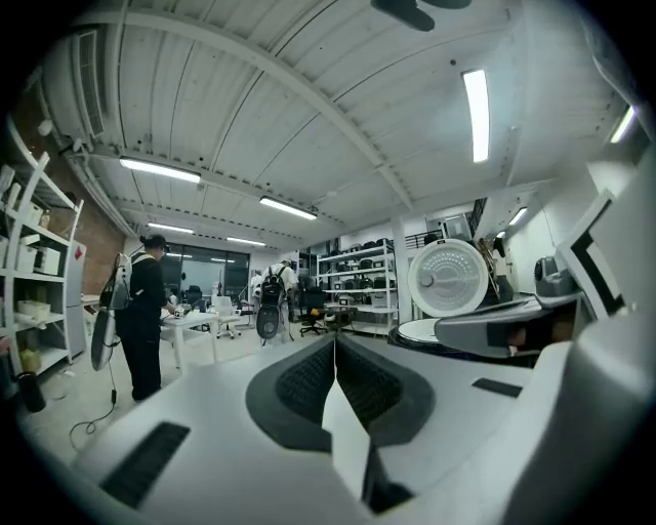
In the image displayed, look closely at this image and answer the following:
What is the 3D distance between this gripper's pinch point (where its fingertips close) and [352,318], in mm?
3756

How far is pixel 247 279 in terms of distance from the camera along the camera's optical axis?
4743 mm

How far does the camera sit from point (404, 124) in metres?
1.375

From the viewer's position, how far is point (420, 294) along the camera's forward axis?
19.80 inches

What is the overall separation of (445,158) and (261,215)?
3911mm

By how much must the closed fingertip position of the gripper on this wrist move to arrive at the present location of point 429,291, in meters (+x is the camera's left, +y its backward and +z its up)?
(-0.333, -0.370, -0.056)

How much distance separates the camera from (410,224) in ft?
22.374

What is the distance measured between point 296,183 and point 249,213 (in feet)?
5.415

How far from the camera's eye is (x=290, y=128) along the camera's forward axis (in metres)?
1.473

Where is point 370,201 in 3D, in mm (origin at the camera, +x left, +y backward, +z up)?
(-837, -3165, 1273)

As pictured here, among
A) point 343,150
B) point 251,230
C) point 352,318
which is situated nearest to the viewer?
point 343,150

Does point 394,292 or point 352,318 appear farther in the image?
point 352,318

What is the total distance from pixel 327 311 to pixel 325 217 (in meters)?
2.227

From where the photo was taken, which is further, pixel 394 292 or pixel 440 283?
pixel 394 292

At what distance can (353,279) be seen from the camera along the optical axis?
11.814 ft

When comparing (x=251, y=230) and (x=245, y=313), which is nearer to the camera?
(x=245, y=313)

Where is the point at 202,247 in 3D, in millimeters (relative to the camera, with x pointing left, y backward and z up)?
(4168, -4137, 412)

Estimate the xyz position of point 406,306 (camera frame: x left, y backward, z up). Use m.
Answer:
(-1.529, -2.922, -0.937)

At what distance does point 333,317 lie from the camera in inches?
137.23

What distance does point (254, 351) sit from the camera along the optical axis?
2.237 metres

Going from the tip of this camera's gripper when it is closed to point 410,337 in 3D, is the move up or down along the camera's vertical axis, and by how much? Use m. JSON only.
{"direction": "down", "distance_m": 0.118}

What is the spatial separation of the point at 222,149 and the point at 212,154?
205 mm

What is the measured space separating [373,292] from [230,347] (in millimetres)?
2950

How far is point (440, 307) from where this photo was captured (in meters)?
0.444

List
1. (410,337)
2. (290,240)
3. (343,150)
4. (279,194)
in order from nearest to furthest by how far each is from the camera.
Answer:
(410,337)
(343,150)
(279,194)
(290,240)

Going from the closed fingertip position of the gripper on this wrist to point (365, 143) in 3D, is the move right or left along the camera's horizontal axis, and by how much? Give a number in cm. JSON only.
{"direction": "right", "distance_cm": 38.4}

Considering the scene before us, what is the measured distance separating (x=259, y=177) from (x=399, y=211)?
291.0 centimetres
